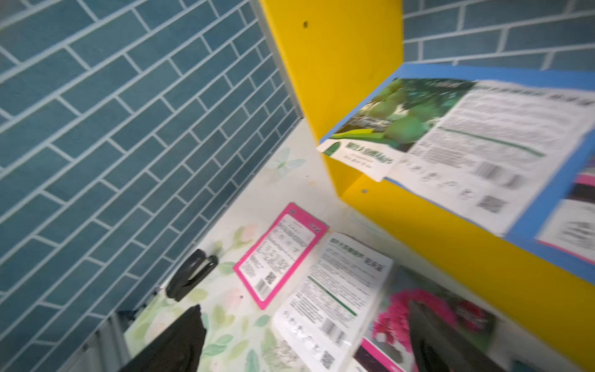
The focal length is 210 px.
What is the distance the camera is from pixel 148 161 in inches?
17.75

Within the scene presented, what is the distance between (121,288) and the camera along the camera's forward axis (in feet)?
1.55

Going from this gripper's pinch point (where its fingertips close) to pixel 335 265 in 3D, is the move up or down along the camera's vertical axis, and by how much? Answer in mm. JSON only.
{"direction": "down", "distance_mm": 62}

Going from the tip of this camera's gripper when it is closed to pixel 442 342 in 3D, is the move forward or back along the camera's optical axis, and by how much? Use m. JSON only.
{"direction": "back", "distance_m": 0.025}

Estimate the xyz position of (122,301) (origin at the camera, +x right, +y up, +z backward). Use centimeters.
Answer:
(-41.1, -23.3, -48.2)

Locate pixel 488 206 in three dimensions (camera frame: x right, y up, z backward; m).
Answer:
(0.156, -0.011, -0.174)

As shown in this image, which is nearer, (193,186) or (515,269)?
(515,269)

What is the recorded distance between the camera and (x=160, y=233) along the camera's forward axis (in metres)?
0.51

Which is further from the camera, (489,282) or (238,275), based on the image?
(238,275)

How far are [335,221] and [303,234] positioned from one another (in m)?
0.06

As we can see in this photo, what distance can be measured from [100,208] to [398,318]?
0.56 m

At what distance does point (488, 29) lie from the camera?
1.165 ft

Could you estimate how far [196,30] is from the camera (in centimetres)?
45.7

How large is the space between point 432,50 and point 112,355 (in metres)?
0.85

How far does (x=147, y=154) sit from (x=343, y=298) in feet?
1.54

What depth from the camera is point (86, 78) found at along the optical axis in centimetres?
35.6

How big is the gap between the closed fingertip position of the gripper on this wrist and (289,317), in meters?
0.26

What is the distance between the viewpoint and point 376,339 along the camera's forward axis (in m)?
0.27

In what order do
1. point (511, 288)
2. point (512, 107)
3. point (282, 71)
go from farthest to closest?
point (282, 71) > point (511, 288) > point (512, 107)

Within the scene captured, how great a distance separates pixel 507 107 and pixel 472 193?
4.80 inches

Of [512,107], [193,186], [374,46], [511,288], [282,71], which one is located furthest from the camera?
[282,71]

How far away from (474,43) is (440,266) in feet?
1.24

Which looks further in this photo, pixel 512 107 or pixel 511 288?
pixel 511 288

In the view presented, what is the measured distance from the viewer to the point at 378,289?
0.30 metres

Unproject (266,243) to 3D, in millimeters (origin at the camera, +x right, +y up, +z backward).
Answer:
(-69, -96, -424)

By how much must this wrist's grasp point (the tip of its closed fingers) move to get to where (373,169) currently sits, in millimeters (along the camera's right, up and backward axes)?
(83, 76, -144)

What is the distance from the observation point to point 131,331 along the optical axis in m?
0.43
